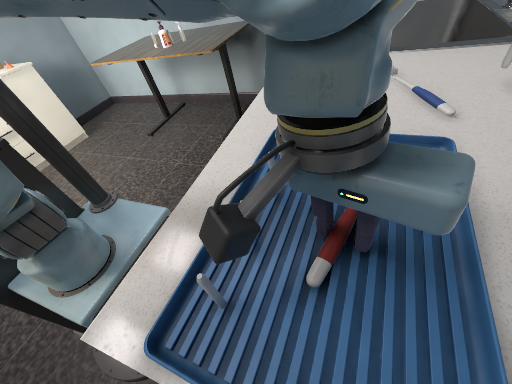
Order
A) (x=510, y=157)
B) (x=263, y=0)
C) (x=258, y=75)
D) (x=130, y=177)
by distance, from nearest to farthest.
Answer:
1. (x=263, y=0)
2. (x=510, y=157)
3. (x=130, y=177)
4. (x=258, y=75)

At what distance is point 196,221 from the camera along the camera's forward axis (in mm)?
282

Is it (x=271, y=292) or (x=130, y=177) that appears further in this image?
(x=130, y=177)

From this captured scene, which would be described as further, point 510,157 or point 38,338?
point 38,338

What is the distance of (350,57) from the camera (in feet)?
0.318

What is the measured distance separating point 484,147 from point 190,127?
244.2cm

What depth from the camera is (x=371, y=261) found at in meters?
0.202

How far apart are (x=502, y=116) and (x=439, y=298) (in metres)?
0.300

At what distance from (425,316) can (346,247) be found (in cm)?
7.4

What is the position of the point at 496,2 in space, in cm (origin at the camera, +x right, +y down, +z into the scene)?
(66.5, -52.4, 63.4)

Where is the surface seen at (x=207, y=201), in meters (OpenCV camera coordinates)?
(-0.064, 0.013, 0.303)

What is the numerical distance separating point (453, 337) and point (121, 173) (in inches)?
92.21

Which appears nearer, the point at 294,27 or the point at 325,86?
the point at 294,27

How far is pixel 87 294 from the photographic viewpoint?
52.0cm

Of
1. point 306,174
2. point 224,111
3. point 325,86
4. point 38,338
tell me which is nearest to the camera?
point 325,86

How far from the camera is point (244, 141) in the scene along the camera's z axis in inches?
15.19

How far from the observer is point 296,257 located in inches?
8.76

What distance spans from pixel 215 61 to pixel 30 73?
1.742 m

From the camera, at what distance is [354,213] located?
22.8 cm

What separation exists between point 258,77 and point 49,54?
2.434 meters

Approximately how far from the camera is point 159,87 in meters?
2.917

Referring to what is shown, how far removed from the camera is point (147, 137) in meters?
2.450

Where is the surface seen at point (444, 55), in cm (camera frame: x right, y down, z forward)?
(38.8, -28.1, 47.2)
